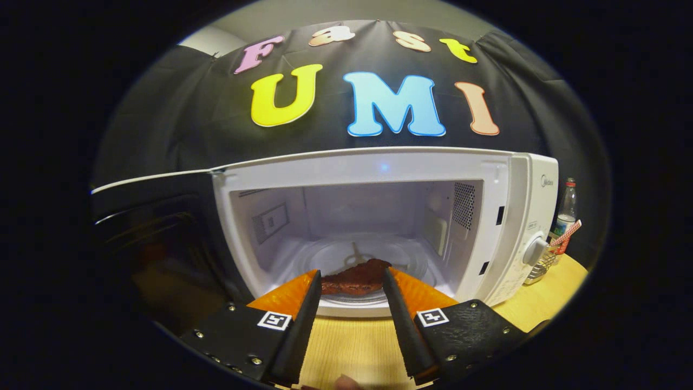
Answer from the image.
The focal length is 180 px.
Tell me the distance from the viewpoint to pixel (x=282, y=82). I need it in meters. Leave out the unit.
0.497
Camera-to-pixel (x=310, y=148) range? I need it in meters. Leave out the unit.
0.528
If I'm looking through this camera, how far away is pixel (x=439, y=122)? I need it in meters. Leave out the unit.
0.494
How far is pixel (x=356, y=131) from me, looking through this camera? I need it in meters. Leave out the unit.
0.513
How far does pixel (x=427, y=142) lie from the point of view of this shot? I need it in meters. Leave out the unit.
0.507
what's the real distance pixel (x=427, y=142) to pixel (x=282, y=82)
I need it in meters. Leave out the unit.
0.603
